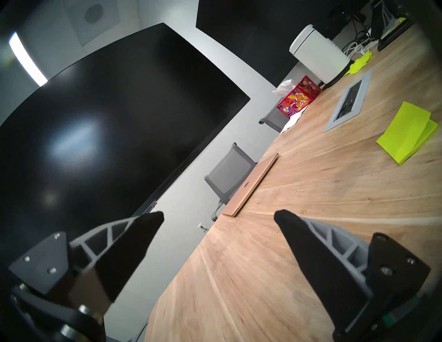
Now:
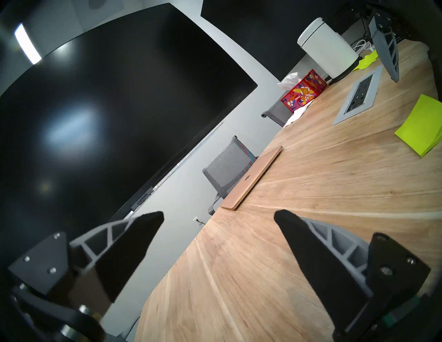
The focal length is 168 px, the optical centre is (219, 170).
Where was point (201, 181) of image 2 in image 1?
[203, 189]
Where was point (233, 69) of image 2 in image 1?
[227, 84]
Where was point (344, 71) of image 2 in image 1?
[336, 76]
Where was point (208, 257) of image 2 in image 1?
[210, 262]
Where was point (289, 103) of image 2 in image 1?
[284, 109]
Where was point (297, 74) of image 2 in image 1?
[291, 81]
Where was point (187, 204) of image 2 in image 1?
[190, 211]
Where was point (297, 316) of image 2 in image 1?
[285, 311]
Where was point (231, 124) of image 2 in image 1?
[231, 130]
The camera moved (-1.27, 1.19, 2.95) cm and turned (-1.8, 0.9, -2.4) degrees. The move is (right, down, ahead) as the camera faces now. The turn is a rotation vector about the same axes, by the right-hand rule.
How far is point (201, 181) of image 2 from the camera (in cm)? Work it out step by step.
Match in image 1: (203, 189)
Lens distortion: small
Corrected for the turn = (203, 189) rotated by (1.8, -0.9, 2.4) degrees = (200, 183)
Shift in y = 183 − 181 = 2 px, too small to triangulate
Depth ≈ 258.9 cm
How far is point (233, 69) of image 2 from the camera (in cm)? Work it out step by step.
Match in image 1: (227, 84)
Lens distortion: small
Corrected for the turn = (227, 84) rotated by (1.8, -0.9, 2.4) degrees = (228, 78)
Shift in y = 78 − 69 = 9 px, too small to triangulate
Depth ≈ 42.2 cm
